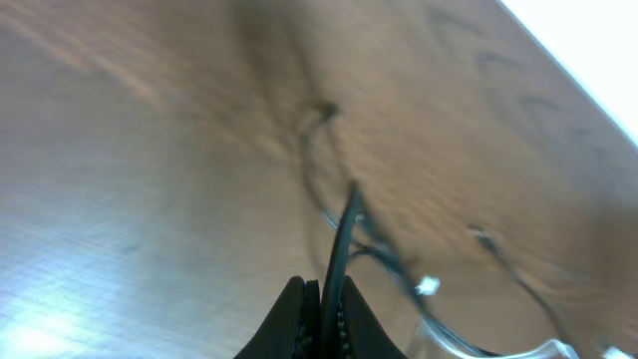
Operator: How far away from the viewer does the surface at (196, 111) sit (centimetres)? Tell me briefly.
Robot: Maybe 26.8 cm.
Operator: Distance of the surface at (191, 23) from camera < 10 cm? Return a boolean.
Robot: False
Operator: What's the range from the camera to the surface at (490, 190) (centimetres)? Tell me briefly.
Robot: 43.2 cm or so.
Operator: How far from the camera would you say the surface at (298, 85) is (centimetres)? Tell me briefly.
Robot: The surface at (298, 85) sits about 30.9 cm away.
Operator: What's the length of the vector from the surface at (173, 197) to the surface at (196, 111) (centimetres)? Tell me briefly.
Robot: Close to 7.3 cm.
Operator: Is the surface at (171, 131) farther from the camera than the surface at (512, 302), or is it the other way around? Tell me briefly.
Robot: It's the surface at (512, 302).
